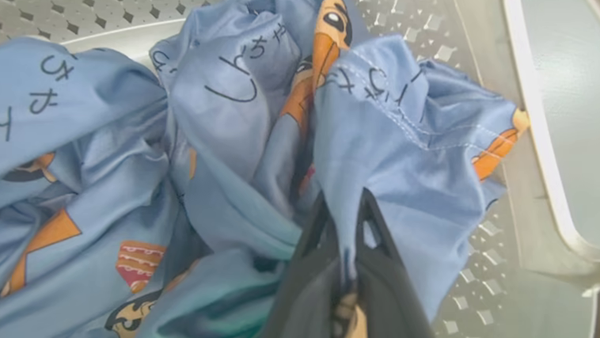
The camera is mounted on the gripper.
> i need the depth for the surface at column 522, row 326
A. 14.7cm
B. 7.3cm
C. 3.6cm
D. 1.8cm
A
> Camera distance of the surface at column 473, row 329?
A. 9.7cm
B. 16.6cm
B
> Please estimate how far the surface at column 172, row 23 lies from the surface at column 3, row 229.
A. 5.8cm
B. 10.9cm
B
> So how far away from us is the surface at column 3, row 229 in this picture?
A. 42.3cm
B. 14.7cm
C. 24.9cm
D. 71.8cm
B
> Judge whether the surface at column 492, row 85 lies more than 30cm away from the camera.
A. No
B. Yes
A
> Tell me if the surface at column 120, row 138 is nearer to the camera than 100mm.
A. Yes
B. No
B
